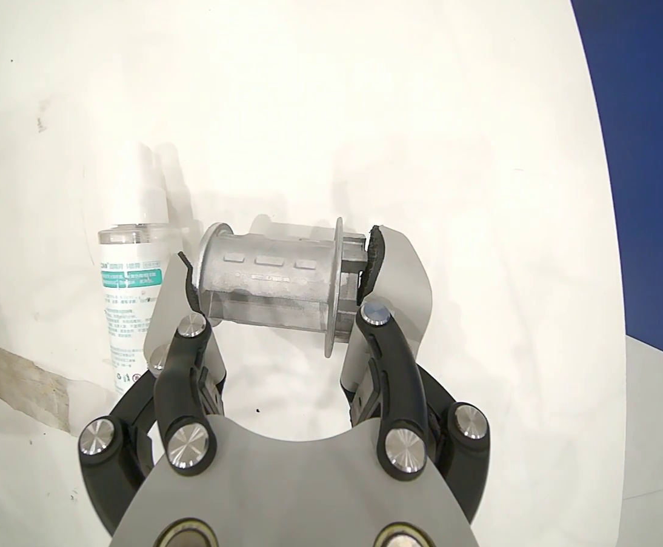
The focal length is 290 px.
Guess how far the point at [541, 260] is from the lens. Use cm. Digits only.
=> 14.8
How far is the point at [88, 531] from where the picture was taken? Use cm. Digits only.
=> 20.5
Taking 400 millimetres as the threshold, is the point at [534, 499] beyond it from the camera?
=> No.
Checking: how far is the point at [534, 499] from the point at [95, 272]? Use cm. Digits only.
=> 29.1
